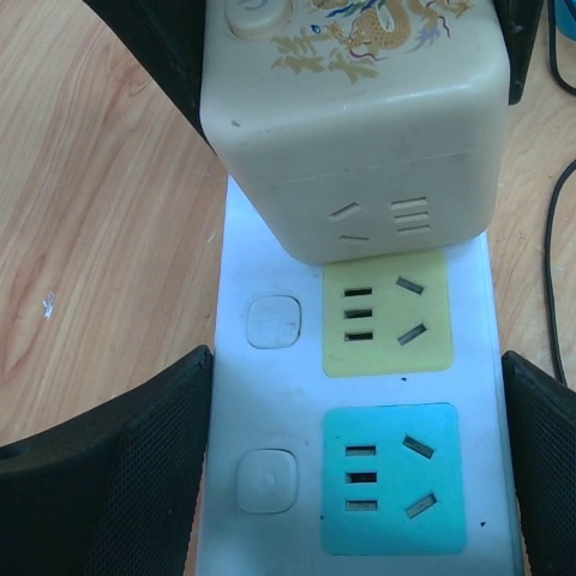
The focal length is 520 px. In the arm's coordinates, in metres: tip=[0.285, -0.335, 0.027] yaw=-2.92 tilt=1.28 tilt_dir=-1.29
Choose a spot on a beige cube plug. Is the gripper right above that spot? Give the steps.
Beige cube plug: pixel (354, 89)
Going straight down, the gripper lands at: (363, 357)
Offset right in the image ≈ 0.013 m
Offset up in the image ≈ 0.025 m
Image right, in the arm's axes = (cos(yaw), sin(yaw)) = (cos(-2.92), sin(-2.92)) = (-0.976, -0.220)
Image up, in the arm's axes = (-sin(yaw), cos(yaw)) = (0.220, -0.976)
Move = offset right × image right + offset up × image up = 0.013 × (-0.976, -0.220) + 0.025 × (0.220, -0.976) = (-0.007, -0.027) m
Goal = tip + move = (0.285, -0.335) + (-0.007, -0.027) = (0.278, -0.362) m
Length of the move = √((-0.007)² + (-0.027)²) = 0.028 m
Lined up (within 0.02 m)? 0.028 ≥ 0.02, so no
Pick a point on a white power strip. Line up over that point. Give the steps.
White power strip: pixel (407, 519)
Going straight down, the gripper lands at: (363, 357)
Offset right in the image ≈ 0.014 m
Offset up in the image ≈ -0.042 m
Image right, in the arm's axes = (cos(yaw), sin(yaw)) = (cos(-2.92), sin(-2.92)) = (-0.976, -0.220)
Image up, in the arm's axes = (-sin(yaw), cos(yaw)) = (0.220, -0.976)
Move = offset right × image right + offset up × image up = 0.014 × (-0.976, -0.220) + (-0.042) × (0.220, -0.976) = (-0.023, 0.038) m
Goal = tip + move = (0.285, -0.335) + (-0.023, 0.038) = (0.262, -0.297) m
Length of the move = √((-0.023)² + 0.038²) = 0.044 m
Already lined up (within 0.02 m)? 0.044 ≥ 0.02, so no
